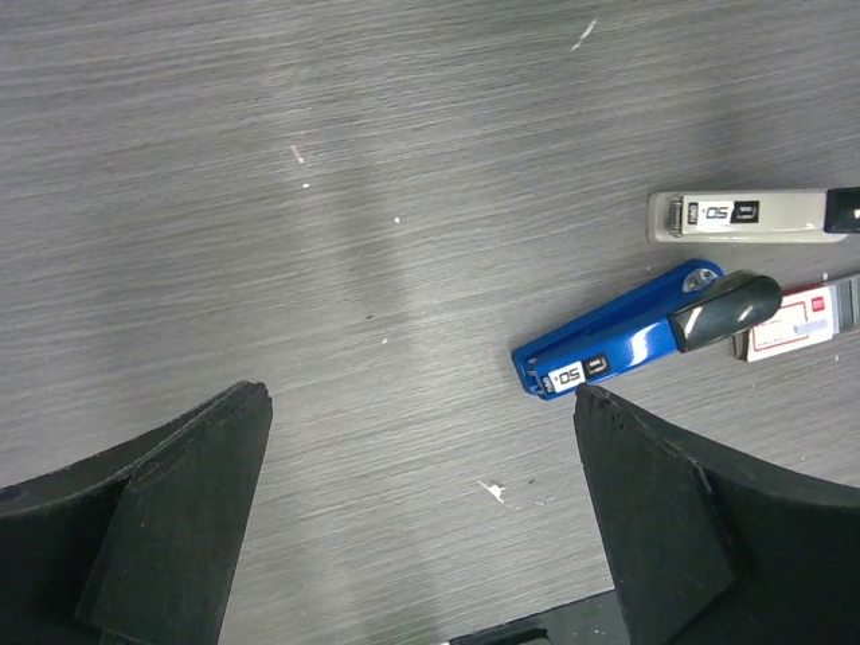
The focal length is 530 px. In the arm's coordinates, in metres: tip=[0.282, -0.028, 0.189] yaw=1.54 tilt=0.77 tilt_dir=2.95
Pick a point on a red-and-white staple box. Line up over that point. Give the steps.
Red-and-white staple box: at (800, 323)
Going straight down, the gripper lands at: (376, 321)
Offset right in the image ~ 0.287 m
Offset up in the image ~ -0.004 m
Image right, in the arm's axes = (cos(yaw), sin(yaw)) = (cos(1.54), sin(1.54)) = (0.031, 1.000)
Image up, in the arm's axes = (-sin(yaw), cos(yaw)) = (-1.000, 0.031)
Move = offset right * image right + offset up * image up = 0.287 * (0.031, 1.000) + (-0.004) * (-1.000, 0.031) = (0.013, 0.287) m
Target = tip + move = (0.282, -0.028) + (0.013, 0.287) = (0.295, 0.259) m
Distance to move = sqrt(0.013**2 + 0.287**2) = 0.287 m
Already lined up (within 0.02 m)? 0.287 >= 0.02, so no
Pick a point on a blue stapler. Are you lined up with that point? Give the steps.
Blue stapler: at (632, 336)
Going straight down, the gripper lands at: (376, 321)
Offset right in the image ~ 0.141 m
Offset up in the image ~ -0.006 m
Image right, in the arm's axes = (cos(yaw), sin(yaw)) = (cos(1.54), sin(1.54)) = (0.031, 1.000)
Image up, in the arm's axes = (-sin(yaw), cos(yaw)) = (-1.000, 0.031)
Move = offset right * image right + offset up * image up = 0.141 * (0.031, 1.000) + (-0.006) * (-1.000, 0.031) = (0.010, 0.141) m
Target = tip + move = (0.282, -0.028) + (0.010, 0.141) = (0.292, 0.113) m
Distance to move = sqrt(0.010**2 + 0.141**2) = 0.141 m
Lined up (within 0.02 m)? 0.141 >= 0.02, so no
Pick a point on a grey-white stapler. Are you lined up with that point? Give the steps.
Grey-white stapler: at (746, 215)
Going straight down, the gripper lands at: (376, 321)
Offset right in the image ~ 0.212 m
Offset up in the image ~ 0.065 m
Image right, in the arm's axes = (cos(yaw), sin(yaw)) = (cos(1.54), sin(1.54)) = (0.031, 1.000)
Image up, in the arm's axes = (-sin(yaw), cos(yaw)) = (-1.000, 0.031)
Move = offset right * image right + offset up * image up = 0.212 * (0.031, 1.000) + 0.065 * (-1.000, 0.031) = (-0.058, 0.214) m
Target = tip + move = (0.282, -0.028) + (-0.058, 0.214) = (0.224, 0.186) m
Distance to move = sqrt((-0.058)**2 + 0.214**2) = 0.222 m
Lined up (within 0.02 m)? 0.222 >= 0.02, so no
